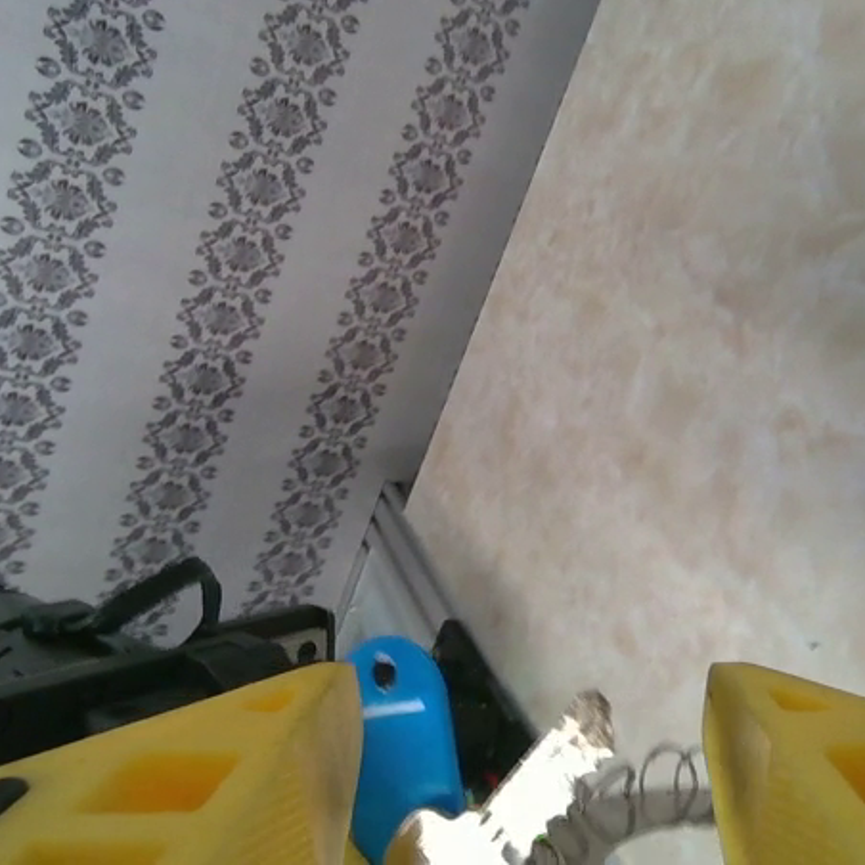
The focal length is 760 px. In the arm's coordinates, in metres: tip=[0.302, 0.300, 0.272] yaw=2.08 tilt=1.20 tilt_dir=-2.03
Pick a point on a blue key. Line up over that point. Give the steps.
Blue key: at (395, 741)
Going straight down, the gripper lands: right of the image
Error right in the image: about -0.039 m
Error up in the image: about -0.004 m
Image right, in the arm's axes = (cos(yaw), sin(yaw)) = (cos(2.08), sin(2.08)) = (-0.487, 0.873)
Image up, in the arm's axes = (-sin(yaw), cos(yaw)) = (-0.873, -0.487)
Move = error right * image right + error up * image up = -0.039 * (-0.487, 0.873) + (-0.004) * (-0.873, -0.487) = (0.022, -0.032) m
New position = tip + move = (0.302, 0.300) + (0.022, -0.032) = (0.324, 0.268) m
Length of the move = sqrt(0.022^2 + (-0.032)^2) = 0.039 m
Already lined up (within 0.02 m)? 0.039 >= 0.02, so no
